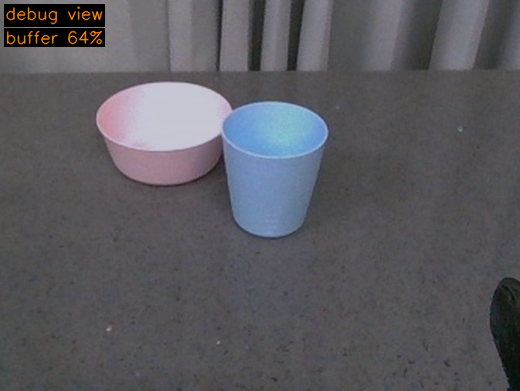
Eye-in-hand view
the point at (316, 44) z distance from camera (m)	0.691
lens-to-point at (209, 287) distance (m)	0.423
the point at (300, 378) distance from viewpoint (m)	0.368
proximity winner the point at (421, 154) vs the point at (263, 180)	point at (263, 180)
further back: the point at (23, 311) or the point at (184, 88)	point at (184, 88)
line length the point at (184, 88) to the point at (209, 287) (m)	0.230
